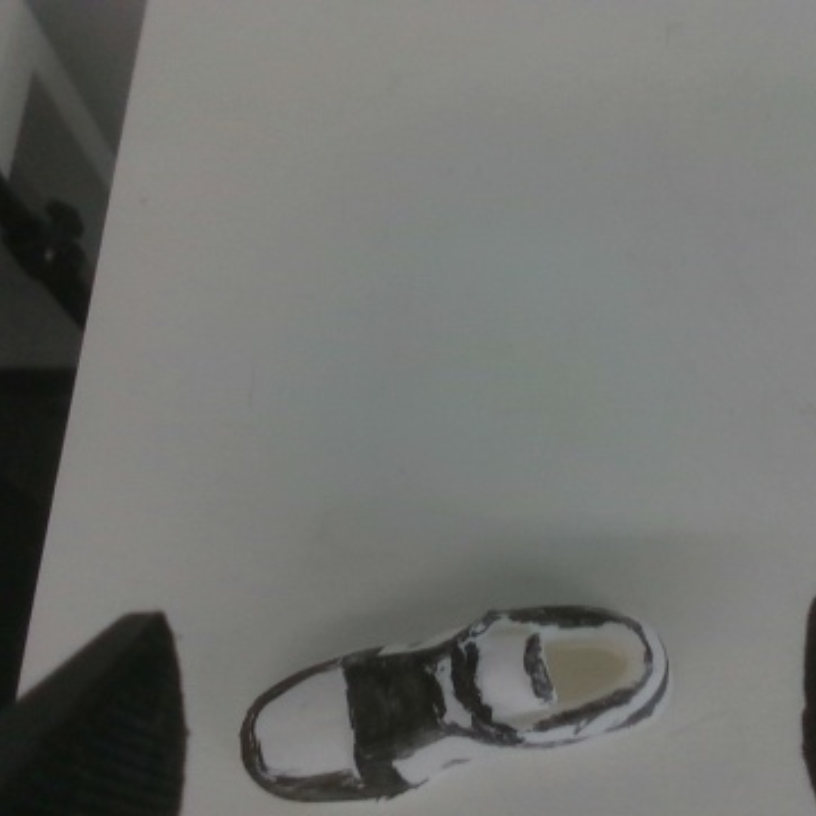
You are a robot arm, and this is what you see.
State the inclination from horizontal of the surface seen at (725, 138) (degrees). Around 0 degrees
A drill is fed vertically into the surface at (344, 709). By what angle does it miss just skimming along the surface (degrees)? Around 72 degrees
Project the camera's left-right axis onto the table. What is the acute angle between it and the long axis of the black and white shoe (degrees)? Around 11 degrees
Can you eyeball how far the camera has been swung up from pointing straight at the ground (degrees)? Around 25 degrees
